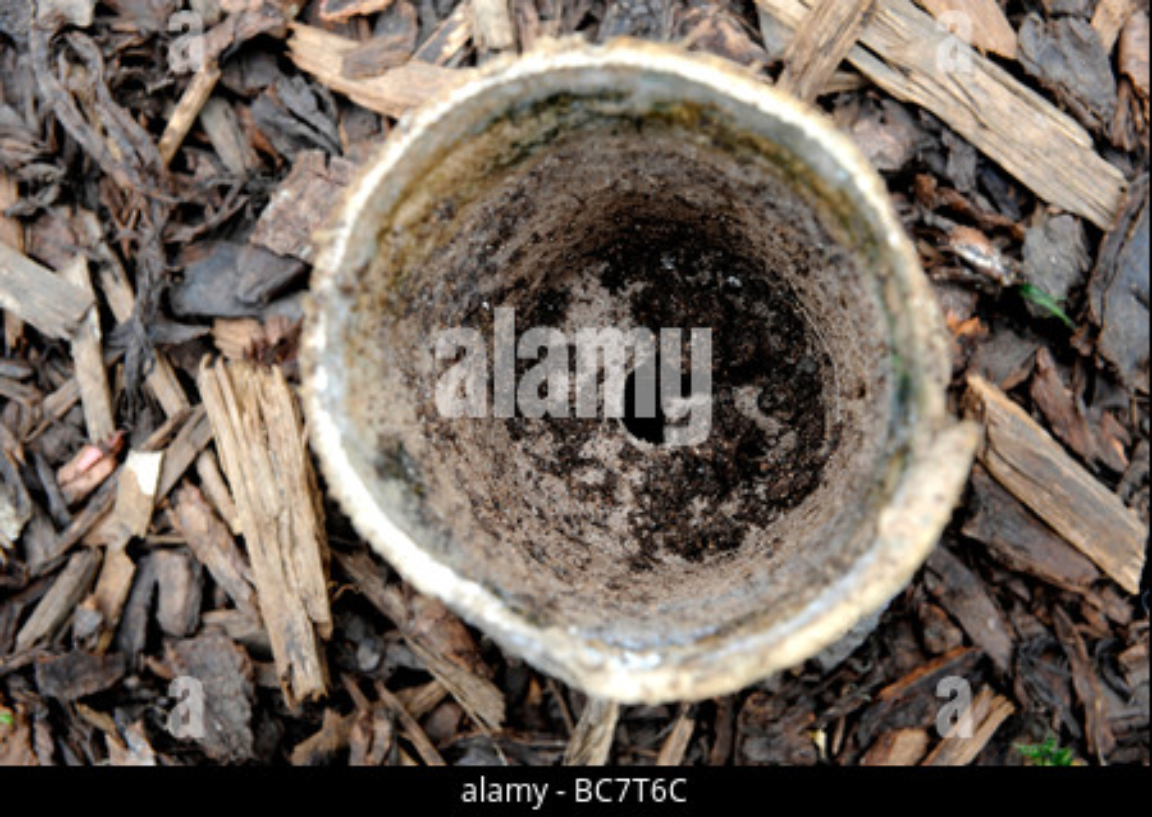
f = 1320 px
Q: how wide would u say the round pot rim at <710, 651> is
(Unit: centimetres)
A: About 7.3 cm.
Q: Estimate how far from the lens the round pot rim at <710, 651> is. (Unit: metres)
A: About 0.144 m.
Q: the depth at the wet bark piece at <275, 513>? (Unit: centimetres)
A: About 20.1 cm.
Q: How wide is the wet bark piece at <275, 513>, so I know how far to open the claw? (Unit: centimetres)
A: About 1.2 cm.
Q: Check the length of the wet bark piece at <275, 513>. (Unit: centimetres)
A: About 5.2 cm.
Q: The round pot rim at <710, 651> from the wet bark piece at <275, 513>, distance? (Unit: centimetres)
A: About 8.4 cm.
